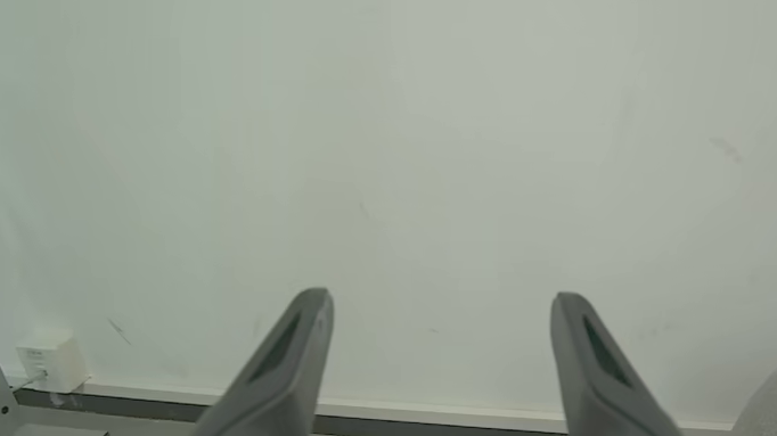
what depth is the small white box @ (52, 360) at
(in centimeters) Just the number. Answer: 92.2
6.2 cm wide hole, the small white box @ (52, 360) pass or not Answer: Nope
